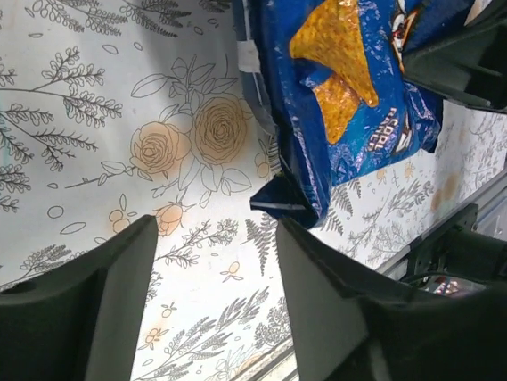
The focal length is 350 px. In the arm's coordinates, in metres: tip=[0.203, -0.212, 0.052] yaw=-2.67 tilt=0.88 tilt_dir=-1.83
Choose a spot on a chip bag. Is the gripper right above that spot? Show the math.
Chip bag: at (325, 28)
Spot straight below the gripper: (163, 197)
Gap right in the picture ~ 0.084 m
Gap up in the picture ~ 0.088 m
Picture right, in the arm's axes = (cos(yaw), sin(yaw)) = (cos(-2.67), sin(-2.67)) = (-0.891, -0.454)
Picture up, in the arm's axes = (-sin(yaw), cos(yaw)) = (0.454, -0.891)
Move = gap right * picture right + gap up * picture up = 0.084 * (-0.891, -0.454) + 0.088 * (0.454, -0.891) = (-0.035, -0.117) m
New position = tip + move = (0.203, -0.212) + (-0.035, -0.117) = (0.168, -0.329) m
Length of the move = sqrt((-0.035)**2 + (-0.117)**2) = 0.122 m
Lined up (within 0.02 m)? 0.122 >= 0.02, so no
